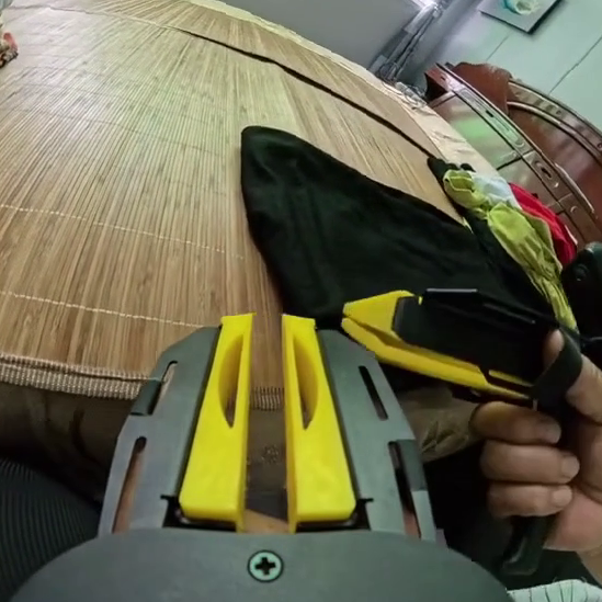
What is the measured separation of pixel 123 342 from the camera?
16.5 centimetres

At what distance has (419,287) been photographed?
35.9cm

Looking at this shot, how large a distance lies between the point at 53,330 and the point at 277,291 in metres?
0.172

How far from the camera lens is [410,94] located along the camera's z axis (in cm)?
170.6

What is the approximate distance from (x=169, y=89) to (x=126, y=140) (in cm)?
17.9

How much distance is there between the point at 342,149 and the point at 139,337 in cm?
50.9

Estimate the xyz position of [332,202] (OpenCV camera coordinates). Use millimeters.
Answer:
(38, -114, 352)

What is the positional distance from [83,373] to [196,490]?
130mm

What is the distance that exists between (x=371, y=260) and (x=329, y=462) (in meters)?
0.284

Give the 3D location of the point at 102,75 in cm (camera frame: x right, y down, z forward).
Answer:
(-26.2, -32.4, 31.0)

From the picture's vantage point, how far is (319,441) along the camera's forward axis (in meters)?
0.074

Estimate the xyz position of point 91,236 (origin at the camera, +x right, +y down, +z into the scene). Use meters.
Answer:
(-0.148, -0.050, 0.189)

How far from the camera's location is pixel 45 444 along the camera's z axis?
0.143 m

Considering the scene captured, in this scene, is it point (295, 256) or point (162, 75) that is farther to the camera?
point (162, 75)

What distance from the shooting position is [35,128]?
0.205 meters

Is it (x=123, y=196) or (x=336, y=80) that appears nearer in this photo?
(x=123, y=196)

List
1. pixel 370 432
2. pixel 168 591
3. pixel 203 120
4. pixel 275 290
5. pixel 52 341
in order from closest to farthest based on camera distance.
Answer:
1. pixel 168 591
2. pixel 370 432
3. pixel 52 341
4. pixel 275 290
5. pixel 203 120

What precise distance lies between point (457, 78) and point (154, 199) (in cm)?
238.2

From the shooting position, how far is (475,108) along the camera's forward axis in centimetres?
152.2

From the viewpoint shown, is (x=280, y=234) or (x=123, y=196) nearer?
(x=123, y=196)

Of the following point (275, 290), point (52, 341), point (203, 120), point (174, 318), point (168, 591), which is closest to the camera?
point (168, 591)

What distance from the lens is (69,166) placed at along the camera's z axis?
0.679 feet

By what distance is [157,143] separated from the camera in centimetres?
28.4
